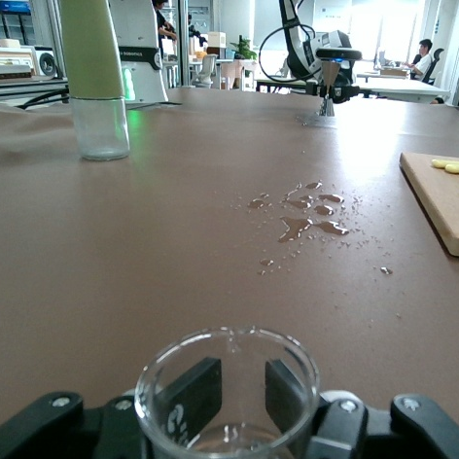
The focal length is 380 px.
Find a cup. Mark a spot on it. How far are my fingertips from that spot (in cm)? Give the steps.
Where the fingertips would meet: at (246, 372), depth: about 16.4 cm
Cup: at (227, 396), depth: about 14.6 cm
Forward = object depth - fingertip depth = 14.6 - 16.4 = -1.8 cm
Right of the fingertips: about -0.7 cm
Down from the fingertips: about 0.3 cm
Straight-line distance = sqrt(forward^2 + right^2 + down^2) = sqrt((-1.8)^2 + (-0.7)^2 + 0.3^2) = 2.0 cm
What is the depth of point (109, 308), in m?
0.232
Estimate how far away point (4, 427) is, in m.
0.090
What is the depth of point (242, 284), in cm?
26.5
